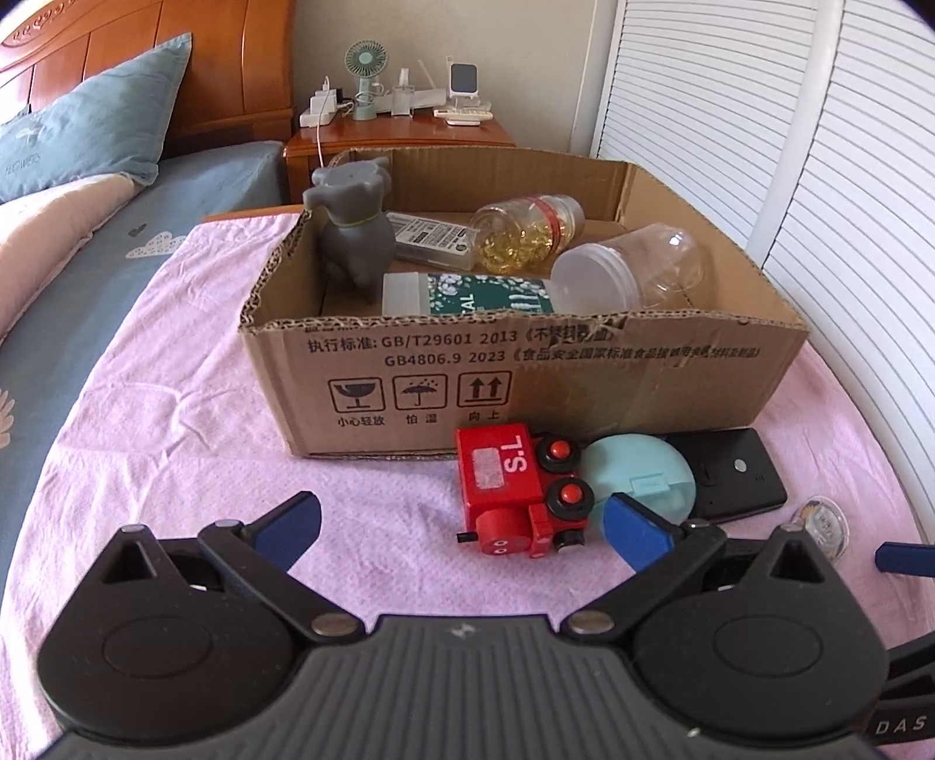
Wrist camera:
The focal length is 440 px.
Is it wrong to say that the grey figurine sits left of the red toy train from the camera's point of view?
No.
With x counting up from the image's left edge, would assigning the red toy train's x to the grey figurine by mistake give an x that is too small or too large?
Too large.
